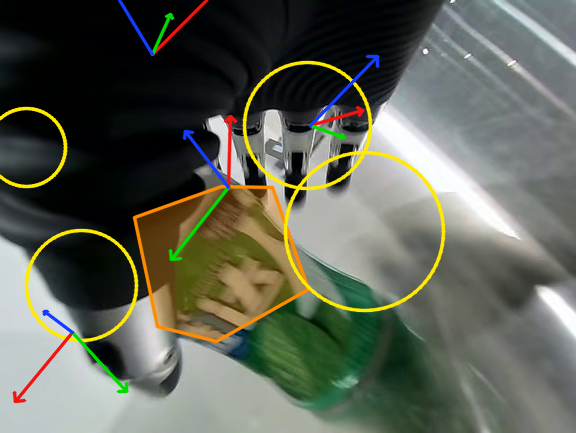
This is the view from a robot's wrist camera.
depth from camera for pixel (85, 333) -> The camera is separated from pixel (85, 333) by 2.6 inches.
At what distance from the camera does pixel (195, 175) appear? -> Pixel (195, 175) appears at a camera distance of 2.5 inches.
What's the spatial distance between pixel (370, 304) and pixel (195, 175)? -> In the real scene, pixel (370, 304) and pixel (195, 175) are separated by 2.9 inches, point to point.
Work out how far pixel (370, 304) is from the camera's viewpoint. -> The depth of pixel (370, 304) is 3.9 inches.
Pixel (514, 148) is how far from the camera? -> Looking through the camera, pixel (514, 148) is about 9.1 inches away.
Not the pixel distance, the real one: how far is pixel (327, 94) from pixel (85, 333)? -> Between pixel (327, 94) and pixel (85, 333), the distance is 3.3 inches.
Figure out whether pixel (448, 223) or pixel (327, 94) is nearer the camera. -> Of pixel (327, 94) and pixel (448, 223), nearest the camera position is pixel (327, 94).
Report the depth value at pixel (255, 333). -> In this image, the depth of pixel (255, 333) is roughly 3.6 inches.
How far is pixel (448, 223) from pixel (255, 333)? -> The vector from pixel (448, 223) to pixel (255, 333) has a length of 9.2 inches.
